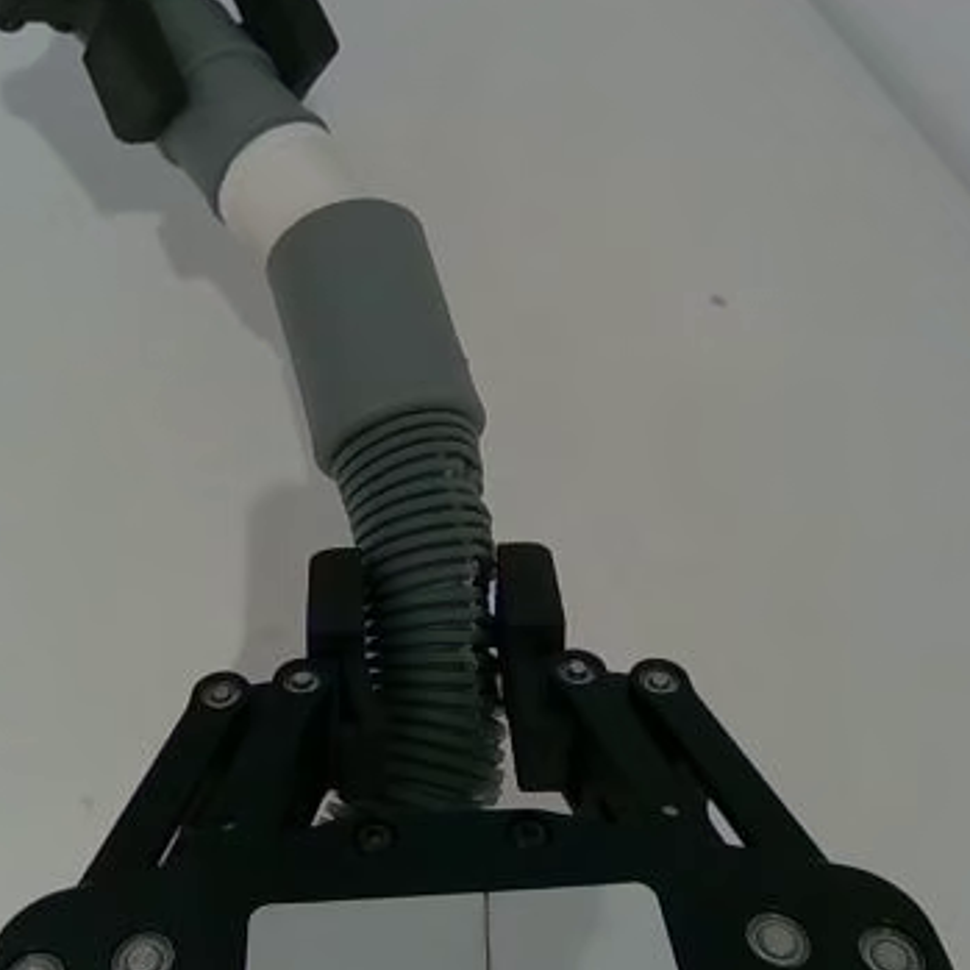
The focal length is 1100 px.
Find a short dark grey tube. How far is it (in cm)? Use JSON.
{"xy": [357, 282], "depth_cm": 17.7}
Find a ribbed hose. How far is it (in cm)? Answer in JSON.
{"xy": [412, 471], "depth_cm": 17.0}
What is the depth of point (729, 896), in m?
0.109
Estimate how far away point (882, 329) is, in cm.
36.8
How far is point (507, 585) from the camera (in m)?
0.164
